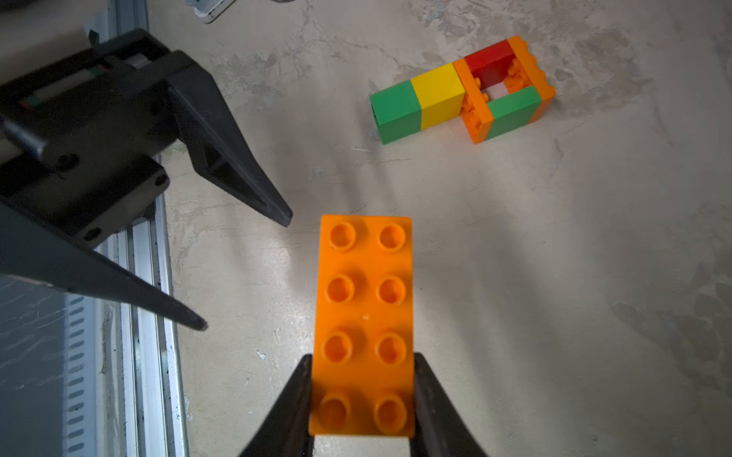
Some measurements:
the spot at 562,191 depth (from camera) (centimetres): 22
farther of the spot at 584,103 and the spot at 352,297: spot at 584,103
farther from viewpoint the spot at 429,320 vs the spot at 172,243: spot at 172,243
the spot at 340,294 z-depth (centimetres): 9
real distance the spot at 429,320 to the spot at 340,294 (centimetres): 15
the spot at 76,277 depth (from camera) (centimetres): 10
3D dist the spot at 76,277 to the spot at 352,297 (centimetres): 10
